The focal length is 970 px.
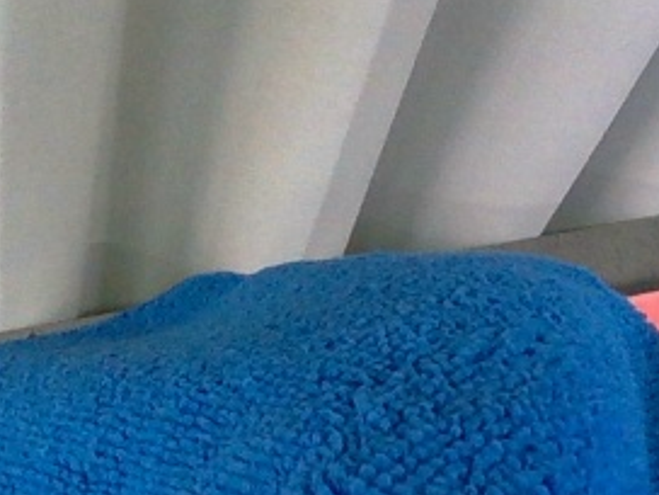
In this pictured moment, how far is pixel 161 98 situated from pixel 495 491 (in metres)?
0.460

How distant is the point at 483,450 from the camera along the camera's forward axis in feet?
0.254

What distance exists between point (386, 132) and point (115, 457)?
42.8 centimetres

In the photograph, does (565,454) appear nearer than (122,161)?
Yes

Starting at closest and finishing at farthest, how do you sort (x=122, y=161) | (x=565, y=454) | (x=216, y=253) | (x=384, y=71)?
(x=565, y=454)
(x=384, y=71)
(x=122, y=161)
(x=216, y=253)

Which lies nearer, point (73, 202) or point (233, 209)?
point (73, 202)

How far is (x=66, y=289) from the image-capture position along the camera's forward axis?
541mm

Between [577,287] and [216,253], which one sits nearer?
[577,287]

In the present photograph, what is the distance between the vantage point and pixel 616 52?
0.546 meters

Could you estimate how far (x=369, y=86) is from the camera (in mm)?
479

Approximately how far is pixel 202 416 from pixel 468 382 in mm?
31

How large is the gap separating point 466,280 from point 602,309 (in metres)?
0.015

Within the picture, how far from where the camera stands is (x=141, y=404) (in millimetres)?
112

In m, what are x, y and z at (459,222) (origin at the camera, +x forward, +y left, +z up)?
(0.638, -0.086, 0.016)

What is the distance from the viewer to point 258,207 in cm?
54.0

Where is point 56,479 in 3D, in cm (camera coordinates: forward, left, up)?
(11.3, 3.1, -2.7)

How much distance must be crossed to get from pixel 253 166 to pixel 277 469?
17.29 inches

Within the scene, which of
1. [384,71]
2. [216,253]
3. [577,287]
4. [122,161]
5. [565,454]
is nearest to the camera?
[565,454]

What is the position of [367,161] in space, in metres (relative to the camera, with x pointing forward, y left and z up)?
(0.533, -0.021, 0.045)

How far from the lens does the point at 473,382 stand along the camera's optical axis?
87mm

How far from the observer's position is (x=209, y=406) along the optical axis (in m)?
0.104

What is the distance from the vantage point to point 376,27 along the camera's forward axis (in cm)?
44.6

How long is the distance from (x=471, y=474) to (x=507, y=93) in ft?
1.663
